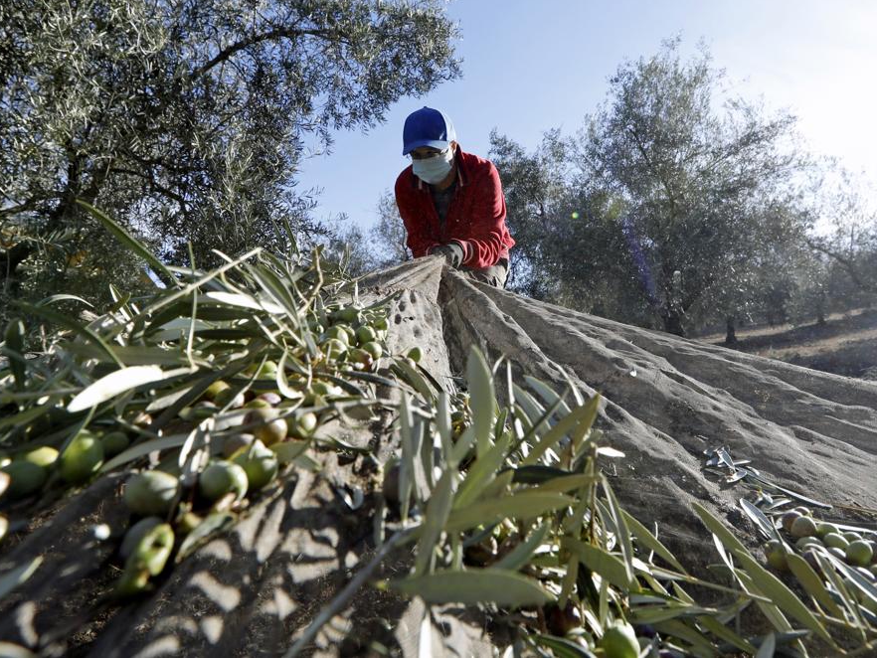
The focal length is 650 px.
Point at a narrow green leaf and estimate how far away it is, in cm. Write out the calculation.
Location: (474, 587)
Edges: (388, 583), (552, 594)
Span in the image = sqrt((552 - 388)**2 + (594 - 583)**2) = 164 px
Physical span ~ 6.4 cm
Depth = focal length * physical span / span in the image = 650 * 6.4 / 164 = 25.4 cm
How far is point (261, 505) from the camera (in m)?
0.337
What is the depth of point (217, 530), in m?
0.309
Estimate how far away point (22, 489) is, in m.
0.297
